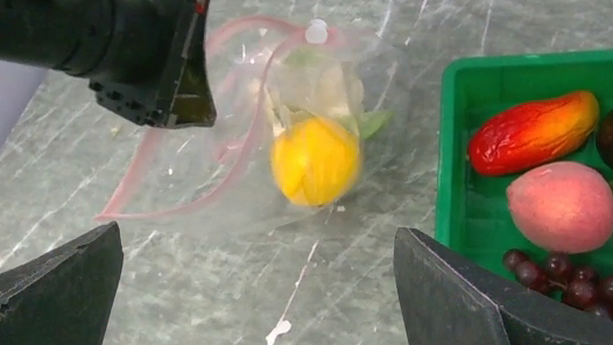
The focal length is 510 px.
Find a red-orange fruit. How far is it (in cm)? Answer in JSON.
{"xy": [533, 132], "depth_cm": 41.4}
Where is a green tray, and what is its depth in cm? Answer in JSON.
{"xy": [474, 84], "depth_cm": 46.2}
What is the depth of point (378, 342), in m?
0.441
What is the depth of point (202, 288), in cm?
52.3
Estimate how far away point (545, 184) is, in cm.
37.6
